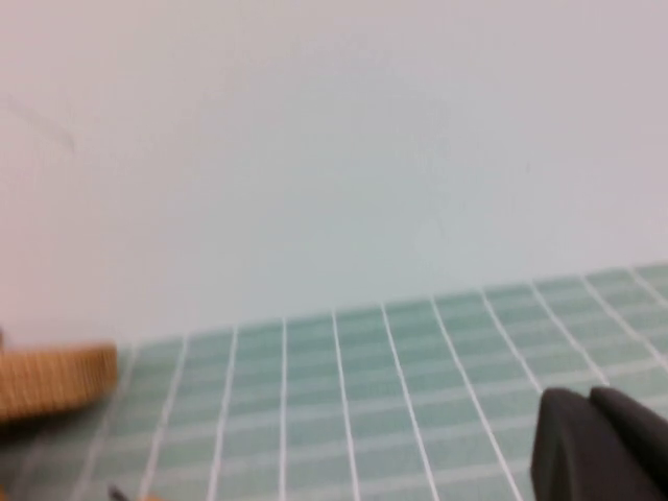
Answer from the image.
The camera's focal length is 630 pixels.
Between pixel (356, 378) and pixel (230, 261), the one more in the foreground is pixel (356, 378).
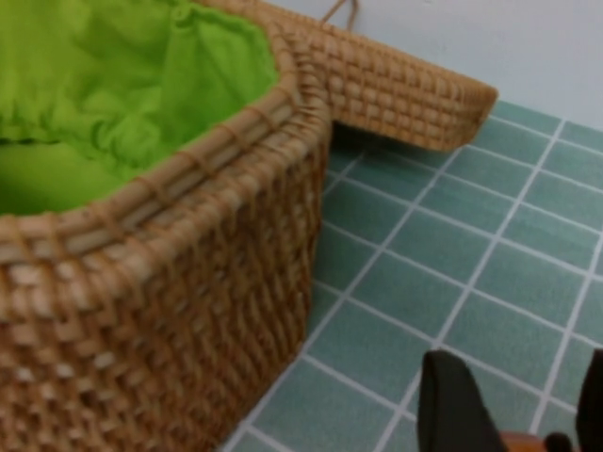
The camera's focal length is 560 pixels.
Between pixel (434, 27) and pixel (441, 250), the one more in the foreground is pixel (441, 250).
